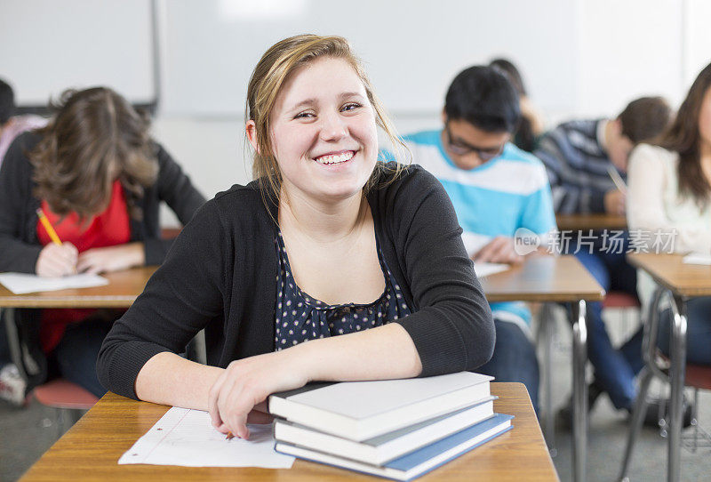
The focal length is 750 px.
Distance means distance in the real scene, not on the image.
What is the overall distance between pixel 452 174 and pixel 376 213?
112 cm

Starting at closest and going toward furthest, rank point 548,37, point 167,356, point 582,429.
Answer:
point 167,356, point 582,429, point 548,37

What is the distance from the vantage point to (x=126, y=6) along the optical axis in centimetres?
468

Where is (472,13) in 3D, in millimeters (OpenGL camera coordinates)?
(722, 1403, -4637)

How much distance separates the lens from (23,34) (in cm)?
481

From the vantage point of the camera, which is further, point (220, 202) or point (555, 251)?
point (555, 251)

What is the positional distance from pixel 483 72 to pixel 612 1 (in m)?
2.80

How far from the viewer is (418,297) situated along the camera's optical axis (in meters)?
1.20

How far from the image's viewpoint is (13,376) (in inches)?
118

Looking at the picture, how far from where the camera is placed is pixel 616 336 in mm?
4254

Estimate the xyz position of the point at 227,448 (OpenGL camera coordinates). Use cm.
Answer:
(-16, -25, -92)

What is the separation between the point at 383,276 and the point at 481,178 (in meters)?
1.17

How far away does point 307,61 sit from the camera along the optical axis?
1227mm

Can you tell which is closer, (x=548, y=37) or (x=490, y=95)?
(x=490, y=95)

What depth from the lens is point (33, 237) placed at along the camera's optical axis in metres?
2.21

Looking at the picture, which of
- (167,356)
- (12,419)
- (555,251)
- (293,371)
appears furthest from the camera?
(12,419)

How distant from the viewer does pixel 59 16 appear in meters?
4.76

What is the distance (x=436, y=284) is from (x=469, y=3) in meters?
3.83

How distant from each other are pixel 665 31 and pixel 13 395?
4165 millimetres

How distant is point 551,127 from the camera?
409 cm

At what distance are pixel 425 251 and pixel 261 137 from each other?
0.35 meters

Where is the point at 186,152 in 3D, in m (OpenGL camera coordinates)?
(-1.09, 0.57, -4.83)

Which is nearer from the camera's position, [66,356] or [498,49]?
[66,356]
